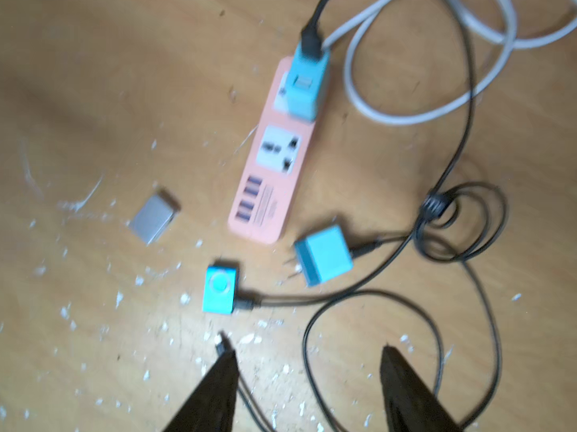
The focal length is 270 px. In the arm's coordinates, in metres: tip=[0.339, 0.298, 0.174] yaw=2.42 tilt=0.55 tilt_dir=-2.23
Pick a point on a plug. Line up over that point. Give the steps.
Plug: pixel (306, 83)
Where the gripper would land: (309, 287)
Offset right in the picture ~ -0.003 m
Offset up in the picture ~ 0.145 m
Picture right, in the arm's axes = (cos(yaw), sin(yaw)) = (cos(2.42), sin(2.42)) = (-0.751, 0.661)
Picture up, in the arm's axes = (-sin(yaw), cos(yaw)) = (-0.661, -0.751)
Move = offset right * picture right + offset up * picture up = -0.003 * (-0.751, 0.661) + 0.145 * (-0.661, -0.751) = (-0.094, -0.111) m
Target = tip + move = (0.339, 0.298) + (-0.094, -0.111) = (0.245, 0.187) m
Length of the move = sqrt((-0.094)**2 + (-0.111)**2) = 0.145 m
Lined up before the move (within 0.02 m)? 0.145 >= 0.02, so no
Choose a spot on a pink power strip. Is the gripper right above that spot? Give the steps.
Pink power strip: pixel (282, 136)
Where the gripper would land: (309, 287)
Offset right in the picture ~ -0.025 m
Offset up in the picture ~ 0.125 m
Picture right, in the arm's axes = (cos(yaw), sin(yaw)) = (cos(2.42), sin(2.42)) = (-0.751, 0.661)
Picture up, in the arm's axes = (-sin(yaw), cos(yaw)) = (-0.661, -0.751)
Move = offset right * picture right + offset up * picture up = -0.025 * (-0.751, 0.661) + 0.125 * (-0.661, -0.751) = (-0.064, -0.110) m
Target = tip + move = (0.339, 0.298) + (-0.064, -0.110) = (0.275, 0.188) m
Length of the move = sqrt((-0.064)**2 + (-0.110)**2) = 0.127 m
Lined up (within 0.02 m)? 0.127 >= 0.02, so no
